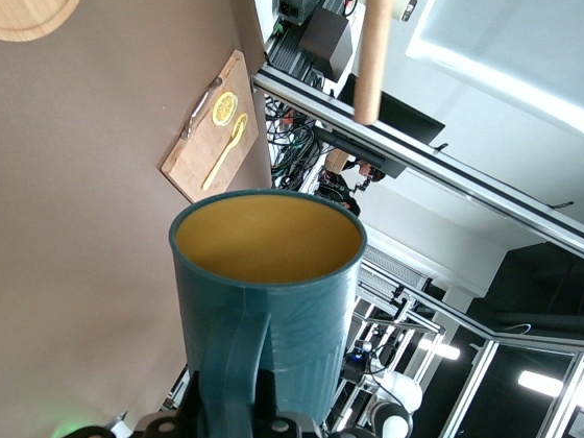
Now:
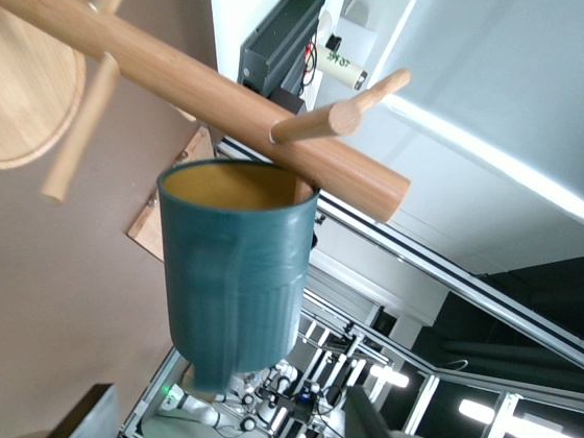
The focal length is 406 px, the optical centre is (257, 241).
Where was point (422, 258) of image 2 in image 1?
[491, 190]
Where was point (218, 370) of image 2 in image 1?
moved
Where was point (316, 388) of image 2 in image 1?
[368, 347]
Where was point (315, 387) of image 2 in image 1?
[367, 346]
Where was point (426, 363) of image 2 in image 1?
[483, 328]
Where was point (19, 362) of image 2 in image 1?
[54, 302]
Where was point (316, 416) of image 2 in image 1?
[368, 376]
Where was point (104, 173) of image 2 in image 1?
[130, 85]
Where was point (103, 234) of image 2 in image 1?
[134, 164]
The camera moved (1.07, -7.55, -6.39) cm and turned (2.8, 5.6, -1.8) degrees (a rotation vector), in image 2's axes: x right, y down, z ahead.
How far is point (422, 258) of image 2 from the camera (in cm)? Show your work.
Match in image 1: (491, 190)
Lens distortion: small
Corrected for the turn = (491, 190) rotated by (-2.8, -5.6, 1.8) degrees = (441, 218)
Parallax in y = 218 - 258 = -40 px
Pixels from centre = 218 - 241 = -23 px
Depth = (focal length · move down - pixels from centre · move ahead) / parallax = (406 · (-7.55) - (-23) · (-6.39)) / (-40) = (-3065.3 - 146.97) / (-40) = -3212.27 / (-40) = 80.3 cm
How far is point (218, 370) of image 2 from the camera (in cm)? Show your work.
Match in image 1: it moved, so can't triangulate
Estimated depth ≈ 21.2 cm
